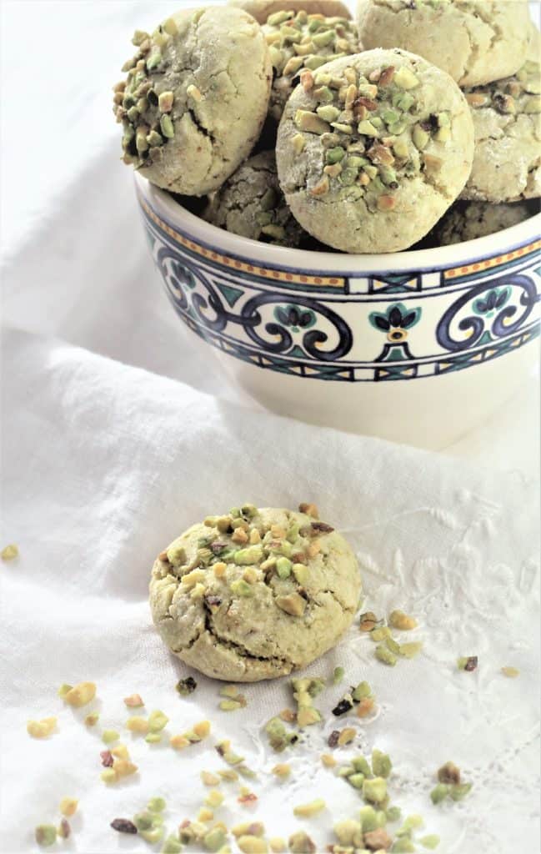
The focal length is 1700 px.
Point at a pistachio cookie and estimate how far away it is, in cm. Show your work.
Location: (254, 592)
Edge pixels: (152, 614), (358, 571)
Span in pixels = √((358 - 152)² + (614 - 571)²) = 210 px
Physical span ≈ 4.9 cm
Distance = focal length · physical span / span in pixels = 1700 · 4.9 / 210 = 39.7 cm
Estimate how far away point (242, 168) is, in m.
0.414
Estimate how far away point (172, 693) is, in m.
0.396
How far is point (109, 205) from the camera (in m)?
0.510
